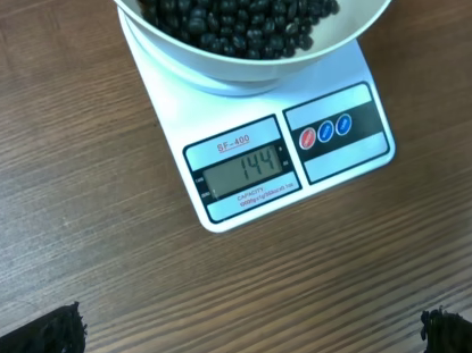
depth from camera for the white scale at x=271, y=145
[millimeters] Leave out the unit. 253
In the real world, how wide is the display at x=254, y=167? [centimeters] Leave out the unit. 2.0
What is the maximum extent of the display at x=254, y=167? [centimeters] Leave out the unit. 5.0
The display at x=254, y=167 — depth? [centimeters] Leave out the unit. 25.2
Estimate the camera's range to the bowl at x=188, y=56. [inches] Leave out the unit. 6.9
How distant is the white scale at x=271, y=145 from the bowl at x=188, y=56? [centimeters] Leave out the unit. 9.4
